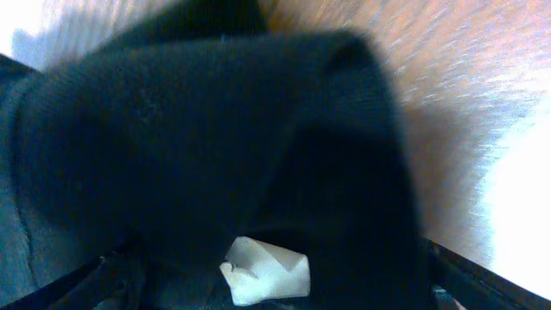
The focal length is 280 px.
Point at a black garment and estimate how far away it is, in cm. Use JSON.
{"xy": [198, 142], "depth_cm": 8.8}
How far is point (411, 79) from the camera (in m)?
0.084
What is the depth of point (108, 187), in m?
0.094
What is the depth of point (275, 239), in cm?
9.7
